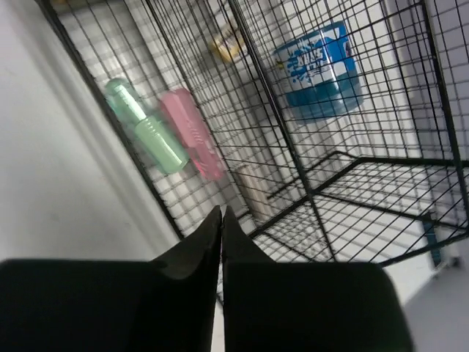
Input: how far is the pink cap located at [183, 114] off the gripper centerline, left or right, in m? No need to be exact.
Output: 0.04 to the left
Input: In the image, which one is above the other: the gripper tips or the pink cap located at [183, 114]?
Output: the pink cap located at [183, 114]
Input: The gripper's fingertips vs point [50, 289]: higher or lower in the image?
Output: higher
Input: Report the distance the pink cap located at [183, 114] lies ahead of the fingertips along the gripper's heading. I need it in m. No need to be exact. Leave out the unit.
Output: 0.11
